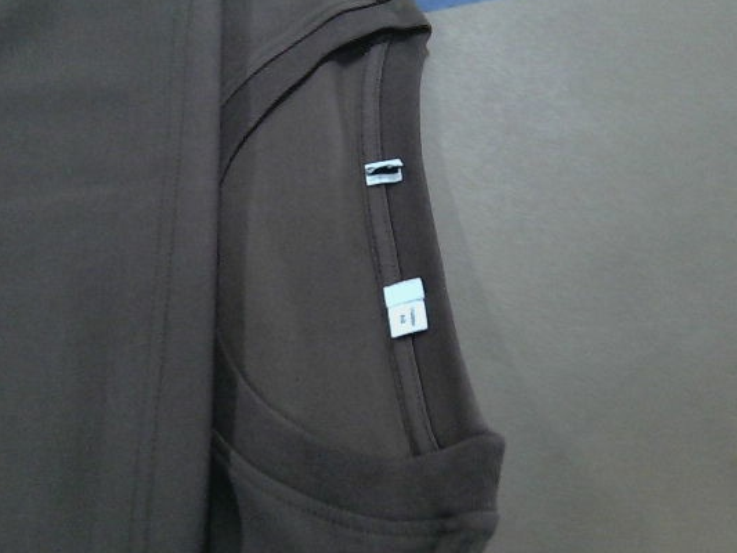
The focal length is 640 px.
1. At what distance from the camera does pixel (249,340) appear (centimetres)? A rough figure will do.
About 22 cm.
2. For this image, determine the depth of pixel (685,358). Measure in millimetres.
About 200 mm.
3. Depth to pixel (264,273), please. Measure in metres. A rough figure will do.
About 0.22 m.
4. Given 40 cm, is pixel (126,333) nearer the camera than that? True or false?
True.
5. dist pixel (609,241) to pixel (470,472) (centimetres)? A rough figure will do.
About 9 cm.
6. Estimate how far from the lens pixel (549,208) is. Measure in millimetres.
About 224 mm.
